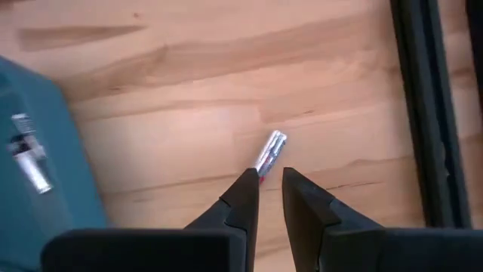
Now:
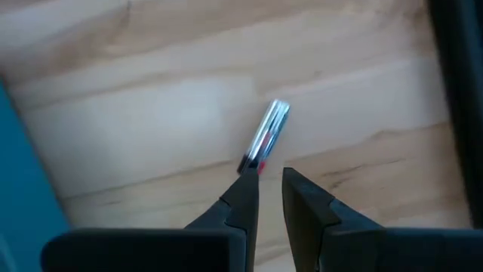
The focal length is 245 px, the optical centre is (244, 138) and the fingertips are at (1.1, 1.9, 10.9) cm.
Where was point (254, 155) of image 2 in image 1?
[257, 171]
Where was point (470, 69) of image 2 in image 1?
[428, 117]
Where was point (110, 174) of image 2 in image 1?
[142, 177]
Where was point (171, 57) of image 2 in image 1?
[196, 89]
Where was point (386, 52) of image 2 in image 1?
[368, 97]
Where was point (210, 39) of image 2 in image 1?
[227, 77]
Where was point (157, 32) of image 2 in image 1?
[186, 68]
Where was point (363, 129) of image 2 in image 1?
[344, 157]
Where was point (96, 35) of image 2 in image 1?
[139, 67]
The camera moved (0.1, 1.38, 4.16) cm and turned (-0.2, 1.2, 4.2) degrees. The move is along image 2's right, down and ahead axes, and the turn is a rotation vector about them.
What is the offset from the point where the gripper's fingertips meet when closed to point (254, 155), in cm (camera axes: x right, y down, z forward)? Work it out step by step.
In image 1: (257, 171)
Lens distortion: small
Without the rotation = (257, 171) rotated by (0.2, -1.2, -4.2) degrees = (254, 169)
Disparity in y = 169 − 155 = 14 px
Pixels from centre = 169 − 138 = 31 px
Depth = (focal length × move down − pixels from centre × move ahead) / disparity = (245 × 1.38 − 31 × 4.16) / 14 = (338.1 − 128.96) / 14 = 209.14 / 14 = 14.9 cm
Right of the camera = (x − centre x) × depth / focal length = (254 − 244) × 14.9 / 245 = 0.6 cm
Down from the camera = (y − centre y) × depth / focal length = (155 − 138) × 14.9 / 245 = 1.0 cm
Offset = (right, down, depth) − fingertips = (0.6, 1.0, 14.9) − (1.1, 1.9, 10.9) = (-0.5, -0.9, 4.0) cm
Between the fingers? no
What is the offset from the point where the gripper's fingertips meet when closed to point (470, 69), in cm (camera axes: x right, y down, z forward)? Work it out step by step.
In image 1: (428, 117)
Lens distortion: small
Without the rotation = (428, 117) rotated by (0.2, -1.2, -4.2) degrees = (418, 103)
Disparity in x = 418 − 470 = -52 px
Pixels from centre = 418 − 244 = 174 px
Depth = (focal length × move right − pixels from centre × move ahead) / disparity = (245 × 0.1 − 174 × 4.16) / (-52) = (24.5 − 723.84) / (-52) = -699.34 / (-52) = 13.4 cm
Right of the camera = (x − centre x) × depth / focal length = (470 − 244) × 13.4 / 245 = 12.4 cm
Down from the camera = (y − centre y) × depth / focal length = (69 − 138) × 13.4 / 245 = -3.8 cm
Offset = (right, down, depth) − fingertips = (12.4, -3.8, 13.4) − (1.1, 1.9, 10.9) = (11.3, -5.7, 2.5) cm
Between the fingers? no
